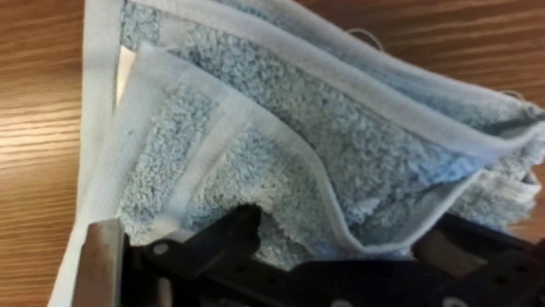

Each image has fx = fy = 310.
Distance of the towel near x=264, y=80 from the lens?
11.9 centimeters
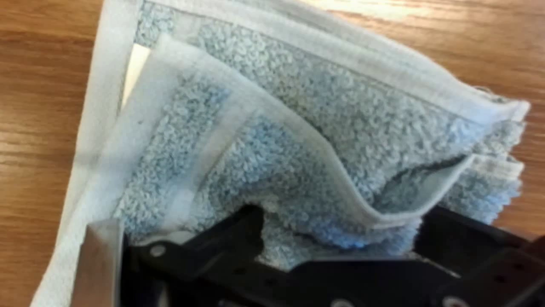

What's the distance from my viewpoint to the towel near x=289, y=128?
12.0 centimeters
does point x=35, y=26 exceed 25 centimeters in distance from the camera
no
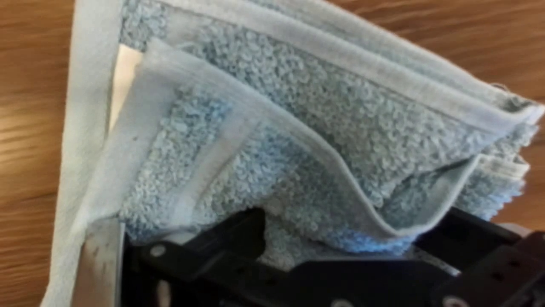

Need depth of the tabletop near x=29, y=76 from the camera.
10.4 centimeters
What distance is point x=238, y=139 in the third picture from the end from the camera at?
12.3 centimeters
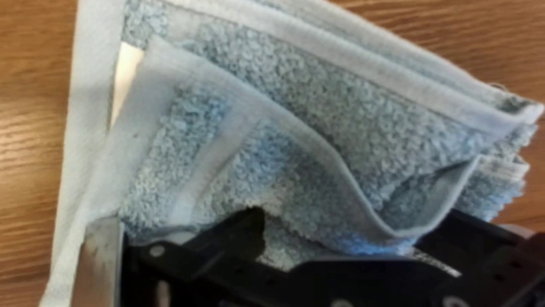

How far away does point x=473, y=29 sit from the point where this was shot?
11.9 centimeters
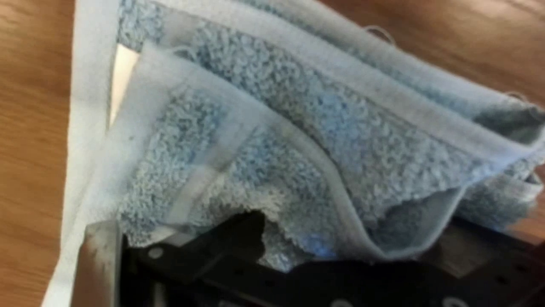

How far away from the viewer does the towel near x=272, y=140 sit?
11.5 centimeters
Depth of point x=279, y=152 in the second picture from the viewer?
12.1 centimeters
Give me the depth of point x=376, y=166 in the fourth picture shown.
11.7 centimeters
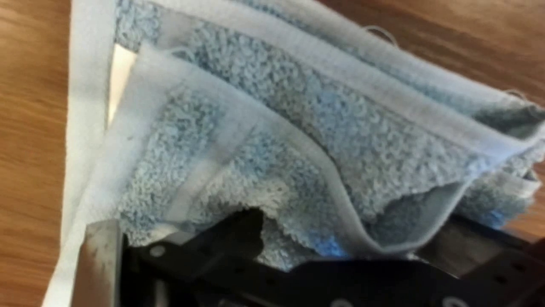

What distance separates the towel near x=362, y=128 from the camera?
11.0 centimeters
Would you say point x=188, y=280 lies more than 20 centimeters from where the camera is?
no
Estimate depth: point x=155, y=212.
12.7 centimeters
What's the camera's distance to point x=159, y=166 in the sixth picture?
11.9 centimeters
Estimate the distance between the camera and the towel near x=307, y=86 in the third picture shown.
10.8 centimeters
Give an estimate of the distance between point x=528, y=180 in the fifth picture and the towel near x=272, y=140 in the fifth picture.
9.6 centimeters
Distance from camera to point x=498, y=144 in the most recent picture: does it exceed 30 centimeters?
no
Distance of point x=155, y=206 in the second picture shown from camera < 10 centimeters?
no
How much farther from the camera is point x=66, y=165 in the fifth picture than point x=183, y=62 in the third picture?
2.9 centimeters
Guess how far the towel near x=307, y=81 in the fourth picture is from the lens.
11.4 centimeters
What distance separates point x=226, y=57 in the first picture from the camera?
11.7 centimeters
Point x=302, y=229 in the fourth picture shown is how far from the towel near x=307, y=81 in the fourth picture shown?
5.8 centimeters
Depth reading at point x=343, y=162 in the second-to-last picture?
11.6 centimeters
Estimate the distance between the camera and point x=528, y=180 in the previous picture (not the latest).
11.5 centimeters
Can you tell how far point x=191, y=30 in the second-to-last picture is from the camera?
10.8 centimeters
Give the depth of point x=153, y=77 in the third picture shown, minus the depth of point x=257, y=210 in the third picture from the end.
-2.3 centimeters
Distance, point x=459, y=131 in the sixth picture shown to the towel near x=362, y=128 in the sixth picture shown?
3.2 centimeters
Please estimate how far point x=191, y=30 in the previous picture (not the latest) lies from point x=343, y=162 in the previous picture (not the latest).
7.1 centimeters
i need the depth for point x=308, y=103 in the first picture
11.7 centimeters
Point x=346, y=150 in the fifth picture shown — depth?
11.4 centimeters
